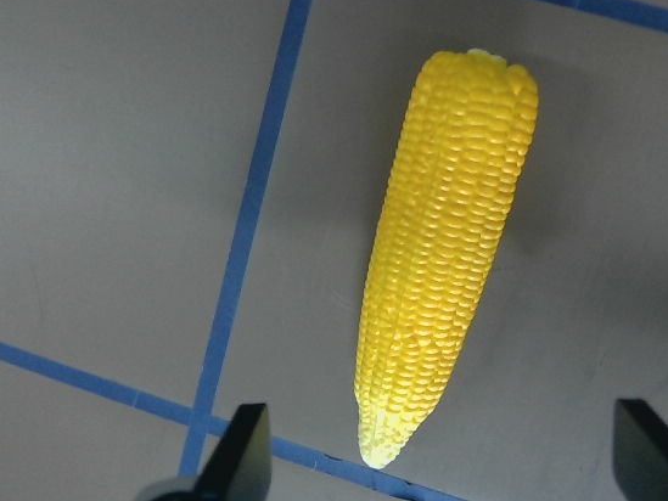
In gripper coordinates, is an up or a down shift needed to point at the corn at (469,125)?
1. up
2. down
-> 1. up
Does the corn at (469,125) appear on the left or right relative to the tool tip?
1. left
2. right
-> 2. right
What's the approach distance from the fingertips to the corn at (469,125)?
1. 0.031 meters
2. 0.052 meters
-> 2. 0.052 meters
